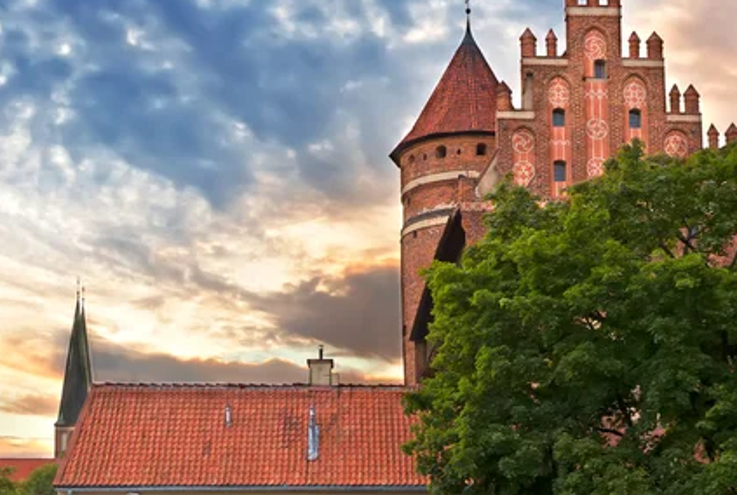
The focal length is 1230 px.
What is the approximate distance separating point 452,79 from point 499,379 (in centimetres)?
3402

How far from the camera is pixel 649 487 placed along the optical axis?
73.0ft

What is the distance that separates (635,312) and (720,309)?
158cm

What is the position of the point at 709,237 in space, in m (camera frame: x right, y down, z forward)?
(6.55, -0.19, 23.97)

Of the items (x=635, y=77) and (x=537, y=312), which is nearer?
(x=537, y=312)

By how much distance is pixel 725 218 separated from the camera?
78.7 ft

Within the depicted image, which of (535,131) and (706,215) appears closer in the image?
(706,215)

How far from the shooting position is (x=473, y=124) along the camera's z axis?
5418 centimetres

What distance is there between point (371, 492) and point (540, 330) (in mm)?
11719

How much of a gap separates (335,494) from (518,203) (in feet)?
36.2

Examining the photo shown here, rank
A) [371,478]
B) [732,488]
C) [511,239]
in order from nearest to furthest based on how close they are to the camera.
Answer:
1. [732,488]
2. [511,239]
3. [371,478]

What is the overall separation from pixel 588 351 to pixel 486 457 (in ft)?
11.7

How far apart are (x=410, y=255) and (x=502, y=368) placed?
31274mm

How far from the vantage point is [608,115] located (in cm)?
3868

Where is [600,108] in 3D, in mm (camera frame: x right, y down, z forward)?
(7230, -4328, 38727)

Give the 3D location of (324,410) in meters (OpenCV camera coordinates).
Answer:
(-1.29, 4.80, 36.49)

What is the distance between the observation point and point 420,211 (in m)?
54.7

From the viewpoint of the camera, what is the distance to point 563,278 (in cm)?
2399

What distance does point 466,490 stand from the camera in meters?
26.8

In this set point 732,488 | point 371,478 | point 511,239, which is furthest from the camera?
point 371,478

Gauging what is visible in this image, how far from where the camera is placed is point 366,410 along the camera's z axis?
36666 mm

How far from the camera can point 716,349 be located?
79.0 ft

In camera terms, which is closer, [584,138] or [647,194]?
[647,194]
